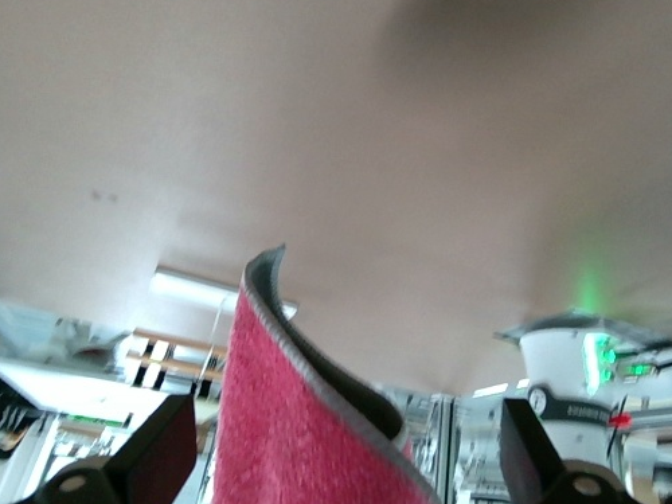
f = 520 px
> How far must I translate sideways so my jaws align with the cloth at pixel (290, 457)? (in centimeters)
left: 2.1
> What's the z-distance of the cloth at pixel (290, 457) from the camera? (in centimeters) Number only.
17.0
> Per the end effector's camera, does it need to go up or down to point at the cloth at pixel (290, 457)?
down
